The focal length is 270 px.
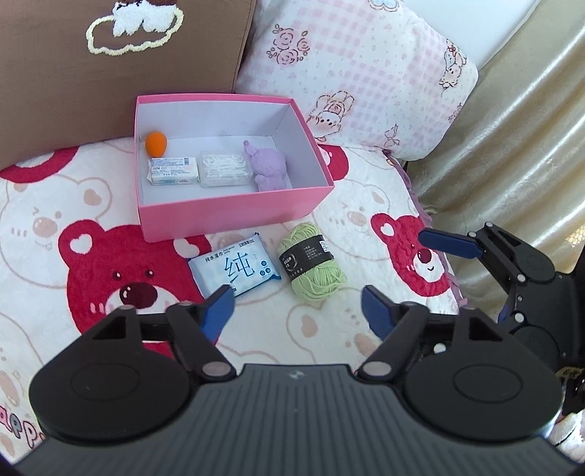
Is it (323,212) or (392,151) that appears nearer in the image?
(323,212)

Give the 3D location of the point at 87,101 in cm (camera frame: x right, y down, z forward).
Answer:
(-32.7, -19.4, 30.4)

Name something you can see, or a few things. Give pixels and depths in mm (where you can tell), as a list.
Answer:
- white packet (174, 171): 410 mm
- green yarn ball (311, 266): 391 mm
- orange ball (156, 143): 406 mm
- purple plush (269, 167): 467 mm
- clear case (225, 168)
- beige curtain (519, 139): 628 mm

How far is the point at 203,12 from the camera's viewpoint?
0.978 ft

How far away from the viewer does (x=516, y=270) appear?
154 mm

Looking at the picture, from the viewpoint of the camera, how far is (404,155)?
748mm

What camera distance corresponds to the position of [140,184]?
1.265 feet

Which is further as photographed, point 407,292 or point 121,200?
point 407,292

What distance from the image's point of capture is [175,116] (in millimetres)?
411

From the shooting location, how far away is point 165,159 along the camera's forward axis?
0.411 m

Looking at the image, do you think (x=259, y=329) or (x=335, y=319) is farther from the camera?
(x=335, y=319)

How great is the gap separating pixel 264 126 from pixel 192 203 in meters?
0.281

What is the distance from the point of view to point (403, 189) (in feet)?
2.193

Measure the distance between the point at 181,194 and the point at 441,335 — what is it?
1.390 feet

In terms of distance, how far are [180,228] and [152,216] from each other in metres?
0.061

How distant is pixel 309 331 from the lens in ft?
1.322

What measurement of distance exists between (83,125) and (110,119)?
53 mm

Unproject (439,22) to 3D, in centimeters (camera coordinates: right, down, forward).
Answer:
(41.5, -58.2, 53.6)
